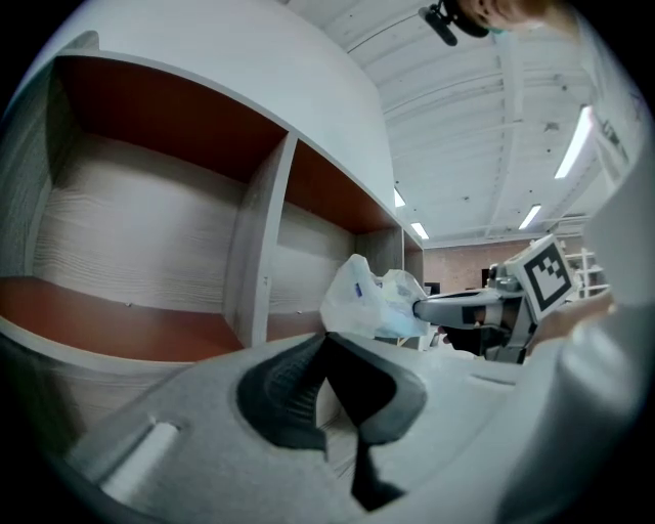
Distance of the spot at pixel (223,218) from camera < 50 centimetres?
yes
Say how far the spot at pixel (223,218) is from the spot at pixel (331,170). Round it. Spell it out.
sixteen centimetres
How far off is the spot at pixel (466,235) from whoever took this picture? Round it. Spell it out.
three hundred ninety-six centimetres
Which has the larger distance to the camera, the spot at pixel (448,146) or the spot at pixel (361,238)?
the spot at pixel (448,146)
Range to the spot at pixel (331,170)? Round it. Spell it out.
eighteen centimetres
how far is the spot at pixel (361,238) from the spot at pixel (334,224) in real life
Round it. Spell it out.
ten centimetres
